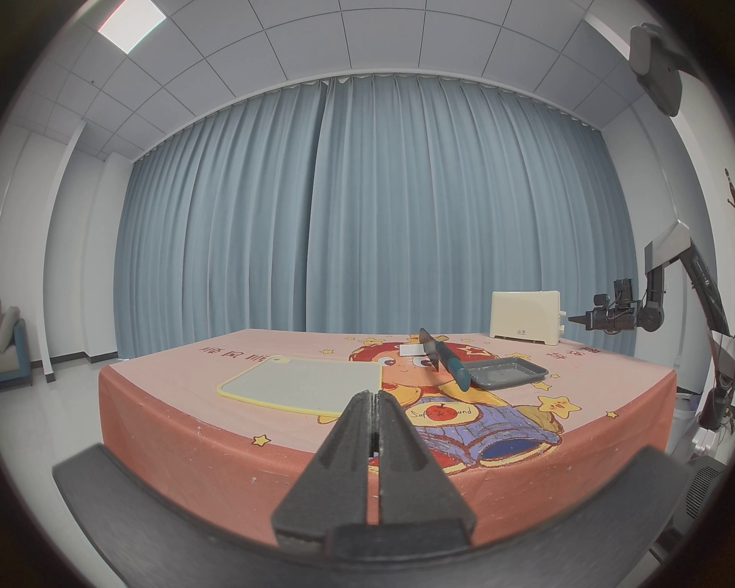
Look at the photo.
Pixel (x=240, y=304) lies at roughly 1307 mm from the camera.
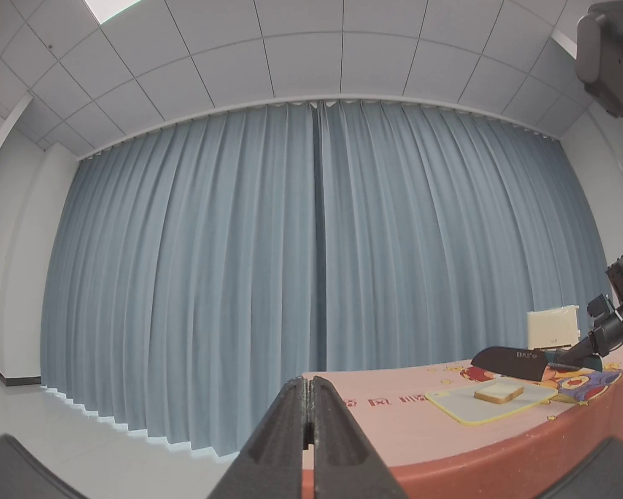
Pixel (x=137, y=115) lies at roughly 1722 mm from the camera.
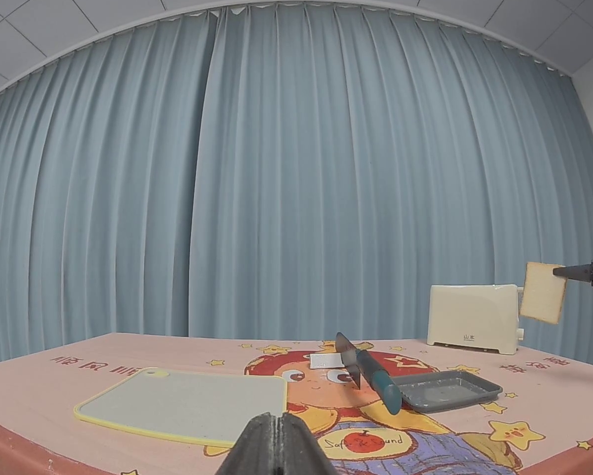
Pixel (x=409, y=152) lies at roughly 1346 mm from the camera.
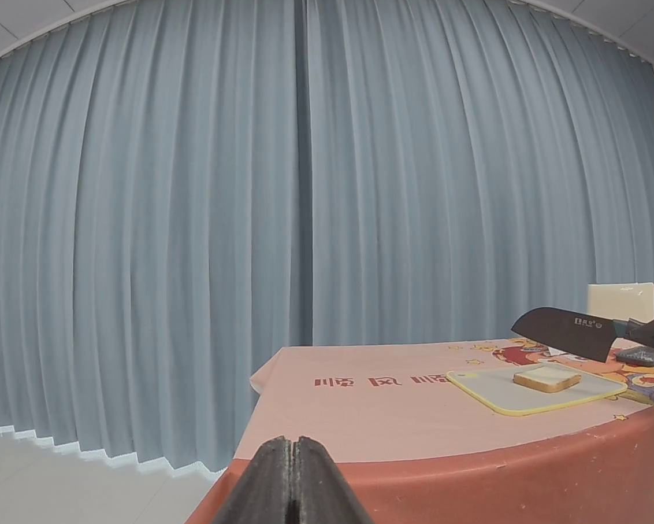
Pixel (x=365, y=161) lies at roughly 1356 mm from the camera.
